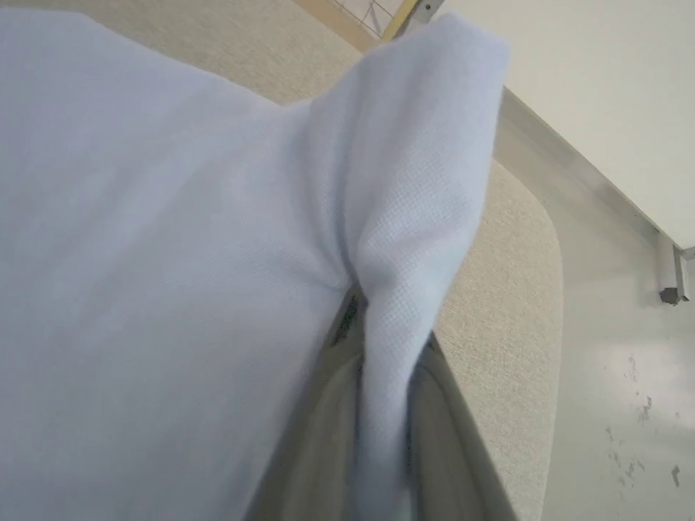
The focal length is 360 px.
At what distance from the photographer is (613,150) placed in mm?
921

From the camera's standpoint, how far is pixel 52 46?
14.6 centimetres

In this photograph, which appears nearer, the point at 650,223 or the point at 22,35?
the point at 22,35

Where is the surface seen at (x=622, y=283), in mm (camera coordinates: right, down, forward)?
(795, 66, 979)

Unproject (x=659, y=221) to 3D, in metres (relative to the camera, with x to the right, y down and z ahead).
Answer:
(0.982, -0.122, 1.052)

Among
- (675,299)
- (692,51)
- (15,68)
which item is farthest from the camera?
(675,299)

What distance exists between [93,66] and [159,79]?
0.085 feet

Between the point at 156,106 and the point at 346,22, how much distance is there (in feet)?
2.458

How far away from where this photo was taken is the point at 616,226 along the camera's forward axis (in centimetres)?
110.2

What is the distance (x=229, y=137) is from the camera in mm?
145

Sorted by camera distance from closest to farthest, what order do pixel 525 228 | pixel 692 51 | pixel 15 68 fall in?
pixel 15 68
pixel 525 228
pixel 692 51

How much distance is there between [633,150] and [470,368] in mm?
1002

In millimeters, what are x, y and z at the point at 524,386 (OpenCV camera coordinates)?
(145, 103, 284)

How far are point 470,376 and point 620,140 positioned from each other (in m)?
0.979

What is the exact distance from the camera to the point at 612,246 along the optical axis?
1.050 m

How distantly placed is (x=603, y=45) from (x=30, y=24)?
97.9 centimetres

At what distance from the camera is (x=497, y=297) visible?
0.976 ft

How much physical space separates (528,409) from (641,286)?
104.3 centimetres

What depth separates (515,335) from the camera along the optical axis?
0.296 metres

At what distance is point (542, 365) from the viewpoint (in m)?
0.302

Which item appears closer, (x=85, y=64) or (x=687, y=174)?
(x=85, y=64)

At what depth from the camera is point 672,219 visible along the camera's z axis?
1.023 m

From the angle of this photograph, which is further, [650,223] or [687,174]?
[650,223]
